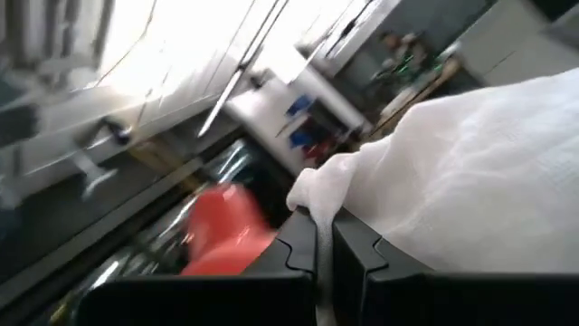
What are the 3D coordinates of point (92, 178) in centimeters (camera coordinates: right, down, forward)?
(-168.1, 12.3, 242.9)

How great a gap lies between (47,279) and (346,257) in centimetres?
424.0

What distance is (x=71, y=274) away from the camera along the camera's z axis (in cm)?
326.2

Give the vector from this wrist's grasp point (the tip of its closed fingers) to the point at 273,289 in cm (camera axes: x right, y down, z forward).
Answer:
(-1.3, -0.4, -7.6)

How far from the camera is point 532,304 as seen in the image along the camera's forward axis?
0.034 metres

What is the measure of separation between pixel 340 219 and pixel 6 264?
4196mm

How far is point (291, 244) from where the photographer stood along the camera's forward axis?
0.070 m

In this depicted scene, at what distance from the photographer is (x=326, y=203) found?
0.094 m

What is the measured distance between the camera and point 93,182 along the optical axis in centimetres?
241.5

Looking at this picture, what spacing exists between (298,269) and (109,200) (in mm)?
4425

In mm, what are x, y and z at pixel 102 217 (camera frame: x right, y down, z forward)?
(-2390, 672, 3634)

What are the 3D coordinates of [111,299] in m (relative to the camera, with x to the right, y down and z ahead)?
(-0.021, 0.016, 0.034)

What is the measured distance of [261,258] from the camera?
6.3 cm

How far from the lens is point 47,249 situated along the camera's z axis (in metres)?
3.176

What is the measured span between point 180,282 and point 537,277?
42mm

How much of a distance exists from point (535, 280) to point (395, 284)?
0.061ft

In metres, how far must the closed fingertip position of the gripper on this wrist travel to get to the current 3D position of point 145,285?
0.081

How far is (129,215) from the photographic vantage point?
150.44 inches

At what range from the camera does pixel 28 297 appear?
9.794ft

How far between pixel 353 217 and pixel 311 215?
1.2 centimetres
